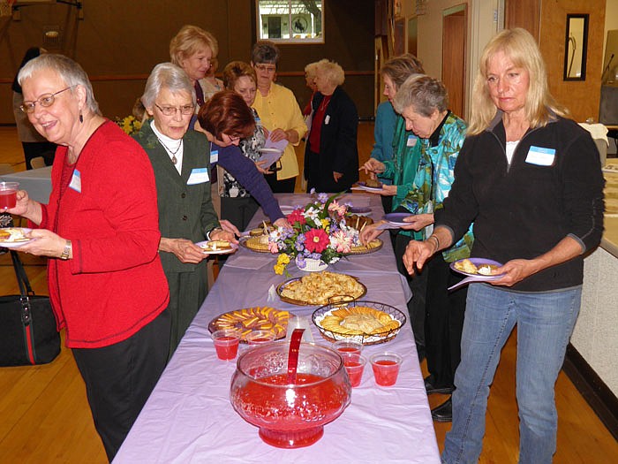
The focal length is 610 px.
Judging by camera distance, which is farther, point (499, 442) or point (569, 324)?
point (499, 442)

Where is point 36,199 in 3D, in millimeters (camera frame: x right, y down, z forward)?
(-2192, -263, 4891)

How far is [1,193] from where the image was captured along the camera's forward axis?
1950 mm

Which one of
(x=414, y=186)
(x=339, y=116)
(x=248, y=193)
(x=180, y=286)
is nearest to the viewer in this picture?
(x=180, y=286)

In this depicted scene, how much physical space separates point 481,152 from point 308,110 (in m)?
4.06

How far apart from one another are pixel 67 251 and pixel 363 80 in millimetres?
15321

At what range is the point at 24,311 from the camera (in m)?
2.52

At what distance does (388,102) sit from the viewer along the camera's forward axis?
4477 millimetres

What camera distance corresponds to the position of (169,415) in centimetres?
154

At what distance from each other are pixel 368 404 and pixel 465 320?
2.41 feet

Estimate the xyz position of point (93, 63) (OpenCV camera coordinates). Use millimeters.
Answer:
(-5664, -4425, 15945)

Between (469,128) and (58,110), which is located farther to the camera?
(469,128)

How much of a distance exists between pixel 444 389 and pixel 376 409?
5.41ft

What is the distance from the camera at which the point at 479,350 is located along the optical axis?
6.92 ft

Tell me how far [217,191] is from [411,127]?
148 cm

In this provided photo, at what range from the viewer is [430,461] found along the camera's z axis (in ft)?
4.41

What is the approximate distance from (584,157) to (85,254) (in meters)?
1.45

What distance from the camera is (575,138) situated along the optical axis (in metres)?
1.80

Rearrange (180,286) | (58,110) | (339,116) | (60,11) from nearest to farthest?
(58,110) → (180,286) → (339,116) → (60,11)

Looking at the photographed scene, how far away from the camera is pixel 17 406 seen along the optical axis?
309 centimetres

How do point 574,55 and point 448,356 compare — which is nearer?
point 448,356

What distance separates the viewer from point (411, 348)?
6.15 feet

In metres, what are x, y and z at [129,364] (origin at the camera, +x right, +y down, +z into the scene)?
(-0.56, 0.41, 1.88)
